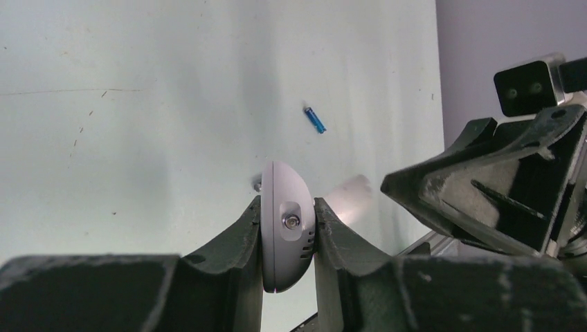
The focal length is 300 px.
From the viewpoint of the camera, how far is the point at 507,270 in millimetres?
33

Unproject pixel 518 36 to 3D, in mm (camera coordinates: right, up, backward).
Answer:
(501, 294, -664)

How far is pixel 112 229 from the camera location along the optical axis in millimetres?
250

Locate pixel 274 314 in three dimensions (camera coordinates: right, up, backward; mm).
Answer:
(-27, -186, -372)

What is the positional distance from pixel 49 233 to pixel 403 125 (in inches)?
22.61

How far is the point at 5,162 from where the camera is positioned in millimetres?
205

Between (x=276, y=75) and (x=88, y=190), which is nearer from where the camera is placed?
(x=88, y=190)

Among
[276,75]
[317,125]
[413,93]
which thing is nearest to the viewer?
[276,75]

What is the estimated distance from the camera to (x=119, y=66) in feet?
0.830

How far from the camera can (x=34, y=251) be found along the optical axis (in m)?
0.216

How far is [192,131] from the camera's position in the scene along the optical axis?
298 millimetres

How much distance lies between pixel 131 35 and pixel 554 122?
0.328m

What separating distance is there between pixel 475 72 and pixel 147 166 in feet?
2.551

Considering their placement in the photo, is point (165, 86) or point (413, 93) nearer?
point (165, 86)

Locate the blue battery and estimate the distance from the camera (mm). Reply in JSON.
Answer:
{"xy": [314, 120], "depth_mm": 413}

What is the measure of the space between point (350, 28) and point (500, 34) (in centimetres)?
44.7

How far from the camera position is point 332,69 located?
0.450 metres

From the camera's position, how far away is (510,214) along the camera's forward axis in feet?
0.588
